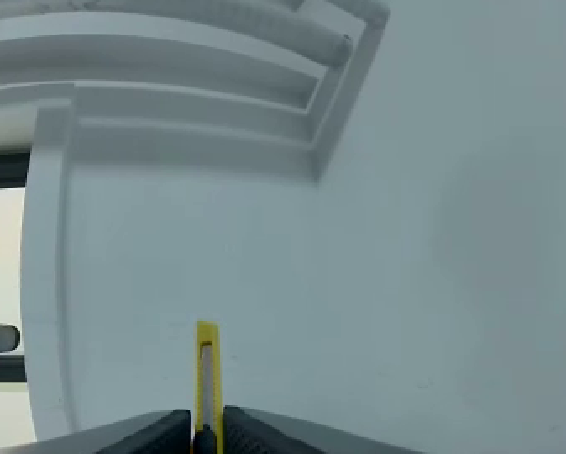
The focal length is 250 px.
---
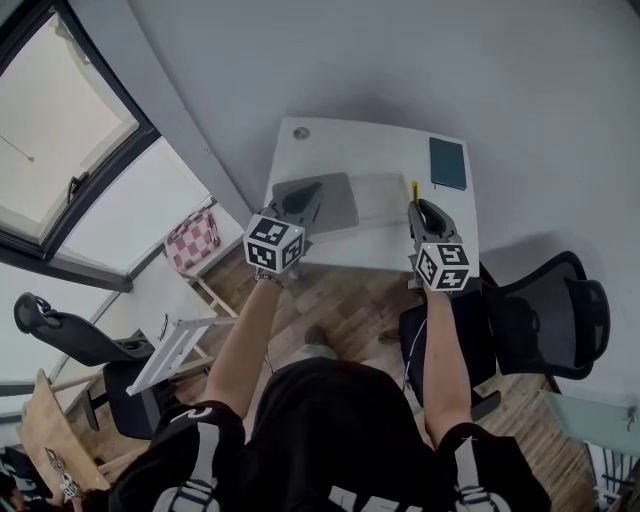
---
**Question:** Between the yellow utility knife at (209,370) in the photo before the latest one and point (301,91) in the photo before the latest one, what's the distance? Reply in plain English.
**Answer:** Point (301,91) in the photo before the latest one lies at a distance from the yellow utility knife at (209,370) in the photo before the latest one of about 125.1 cm.

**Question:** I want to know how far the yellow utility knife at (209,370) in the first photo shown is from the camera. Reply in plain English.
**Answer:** In camera coordinates, the yellow utility knife at (209,370) in the first photo shown has a depth of 10.2 cm.

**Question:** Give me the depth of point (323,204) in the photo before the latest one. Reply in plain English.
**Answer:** Measured from the camera, point (323,204) in the photo before the latest one is 104.4 cm away.

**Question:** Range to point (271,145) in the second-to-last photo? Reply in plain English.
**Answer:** Measured from the camera, point (271,145) in the second-to-last photo is 102.8 cm away.

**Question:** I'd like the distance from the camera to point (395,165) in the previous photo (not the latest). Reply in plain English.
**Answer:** Point (395,165) in the previous photo (not the latest) has a depth from the camera of 76.9 cm.

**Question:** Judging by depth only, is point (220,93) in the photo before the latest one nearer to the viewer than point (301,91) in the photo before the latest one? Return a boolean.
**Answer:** true

